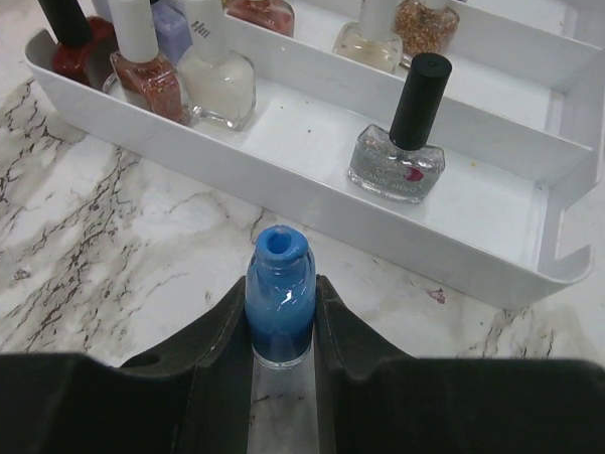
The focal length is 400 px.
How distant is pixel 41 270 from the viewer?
0.169 metres

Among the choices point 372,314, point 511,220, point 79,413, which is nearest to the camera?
point 79,413

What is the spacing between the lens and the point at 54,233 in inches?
7.02

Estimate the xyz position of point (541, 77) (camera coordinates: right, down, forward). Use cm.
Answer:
(14.9, -9.4, 24.6)

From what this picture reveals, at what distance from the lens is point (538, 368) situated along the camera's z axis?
0.033 metres

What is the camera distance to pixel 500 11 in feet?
0.931

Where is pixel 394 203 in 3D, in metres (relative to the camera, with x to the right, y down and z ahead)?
(0.046, -0.012, 0.198)

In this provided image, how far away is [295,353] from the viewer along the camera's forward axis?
11.8 cm

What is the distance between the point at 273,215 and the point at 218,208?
0.087ft

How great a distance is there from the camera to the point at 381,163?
0.178 metres

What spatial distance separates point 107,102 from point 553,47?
0.245 metres

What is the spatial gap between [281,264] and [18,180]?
0.538 ft

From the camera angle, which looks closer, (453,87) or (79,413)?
(79,413)

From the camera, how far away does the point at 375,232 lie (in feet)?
0.554

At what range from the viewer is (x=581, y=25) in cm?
27.7

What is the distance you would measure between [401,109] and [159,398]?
0.138 meters

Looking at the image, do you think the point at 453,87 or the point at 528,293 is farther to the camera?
the point at 453,87

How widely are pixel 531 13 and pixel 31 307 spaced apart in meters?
0.357

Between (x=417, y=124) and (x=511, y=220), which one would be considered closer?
(x=417, y=124)

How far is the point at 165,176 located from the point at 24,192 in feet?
0.216

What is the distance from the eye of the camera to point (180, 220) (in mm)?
186

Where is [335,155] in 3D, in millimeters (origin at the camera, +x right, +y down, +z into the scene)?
(18, -38, 210)

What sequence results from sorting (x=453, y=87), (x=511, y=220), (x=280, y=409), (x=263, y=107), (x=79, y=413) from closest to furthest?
(x=79, y=413) → (x=280, y=409) → (x=511, y=220) → (x=263, y=107) → (x=453, y=87)
